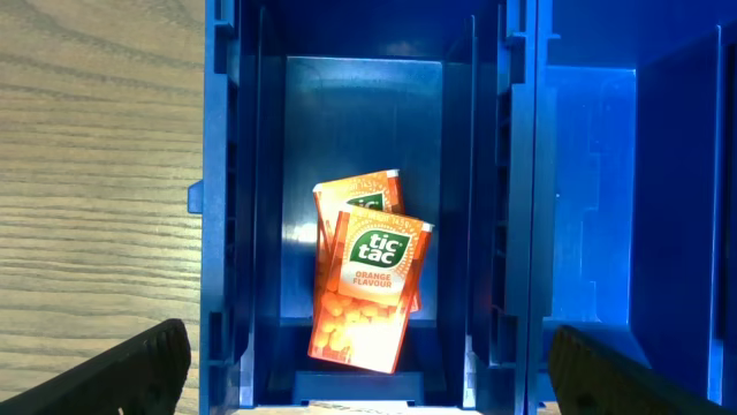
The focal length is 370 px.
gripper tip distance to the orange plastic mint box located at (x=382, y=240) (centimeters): 5.2
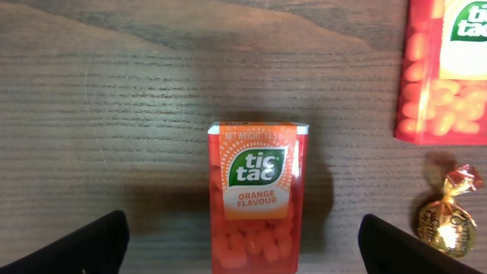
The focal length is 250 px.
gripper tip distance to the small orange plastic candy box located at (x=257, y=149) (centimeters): 3.2
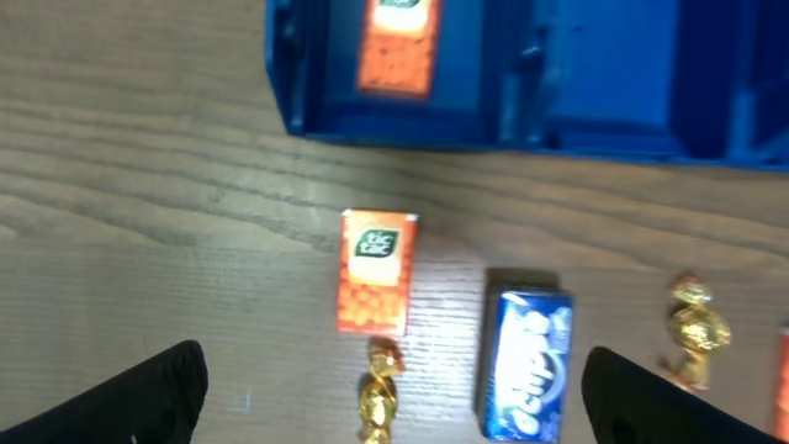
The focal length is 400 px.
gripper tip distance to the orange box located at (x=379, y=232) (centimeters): 11.0
